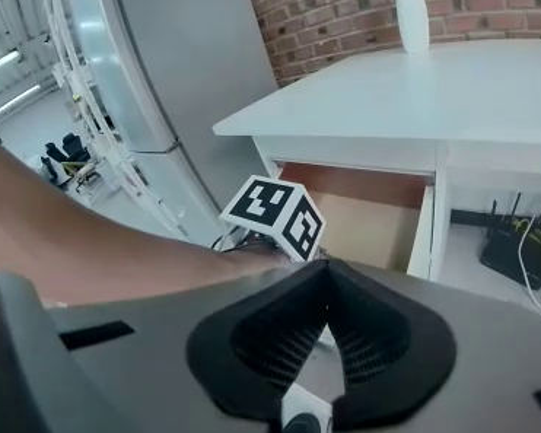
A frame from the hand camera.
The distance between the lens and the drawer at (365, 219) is thirty-nine centimetres.
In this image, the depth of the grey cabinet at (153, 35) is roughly forty-six centimetres.
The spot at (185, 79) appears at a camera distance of fifty-seven centimetres.
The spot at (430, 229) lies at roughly twenty-six centimetres from the camera.
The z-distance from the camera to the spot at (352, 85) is twenty-nine centimetres.
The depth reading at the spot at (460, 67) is twenty centimetres.
